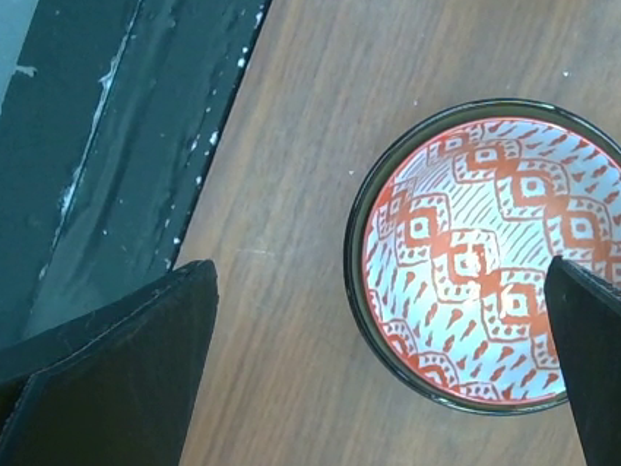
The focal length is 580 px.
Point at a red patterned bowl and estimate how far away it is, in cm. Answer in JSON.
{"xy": [513, 251], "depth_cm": 27.9}
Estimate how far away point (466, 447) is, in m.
0.304
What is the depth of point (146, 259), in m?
0.302
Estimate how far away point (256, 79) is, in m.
0.299
